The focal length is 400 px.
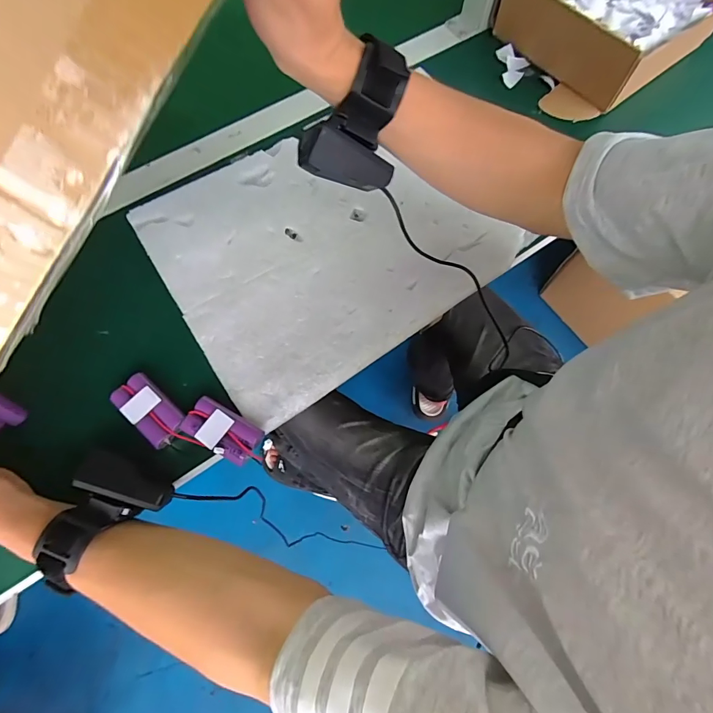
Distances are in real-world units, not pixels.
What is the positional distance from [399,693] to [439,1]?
0.94 m

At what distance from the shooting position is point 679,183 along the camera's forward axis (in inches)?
9.48

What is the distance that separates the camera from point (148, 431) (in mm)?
348

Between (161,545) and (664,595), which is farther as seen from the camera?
(161,545)

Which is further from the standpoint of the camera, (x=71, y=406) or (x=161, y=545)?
(x=71, y=406)

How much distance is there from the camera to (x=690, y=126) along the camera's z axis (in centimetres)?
110.8

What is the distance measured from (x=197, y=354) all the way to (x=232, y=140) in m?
0.28

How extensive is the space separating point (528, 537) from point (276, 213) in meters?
0.38

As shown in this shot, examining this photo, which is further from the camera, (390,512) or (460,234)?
(390,512)

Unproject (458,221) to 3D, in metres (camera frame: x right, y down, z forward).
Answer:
(0.109, -0.145, 0.429)

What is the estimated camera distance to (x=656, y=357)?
240mm

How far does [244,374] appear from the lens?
1.234 feet

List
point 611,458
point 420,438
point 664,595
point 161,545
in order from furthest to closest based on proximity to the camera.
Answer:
point 420,438
point 161,545
point 611,458
point 664,595

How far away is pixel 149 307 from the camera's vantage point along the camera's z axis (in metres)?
0.40

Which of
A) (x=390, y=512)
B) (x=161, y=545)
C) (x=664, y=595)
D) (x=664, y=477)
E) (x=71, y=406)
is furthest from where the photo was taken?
(x=390, y=512)

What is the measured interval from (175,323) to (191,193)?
0.15 meters

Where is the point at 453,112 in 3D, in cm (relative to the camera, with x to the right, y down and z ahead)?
(7.0, -17.6, 28.7)

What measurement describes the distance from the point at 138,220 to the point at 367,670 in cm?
44.5

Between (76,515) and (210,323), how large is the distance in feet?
0.62

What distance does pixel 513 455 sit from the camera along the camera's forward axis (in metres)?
0.33

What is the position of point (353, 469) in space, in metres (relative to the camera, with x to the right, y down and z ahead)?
(-0.004, 0.158, 0.556)

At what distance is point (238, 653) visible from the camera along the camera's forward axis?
0.811ft

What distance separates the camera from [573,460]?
237 millimetres
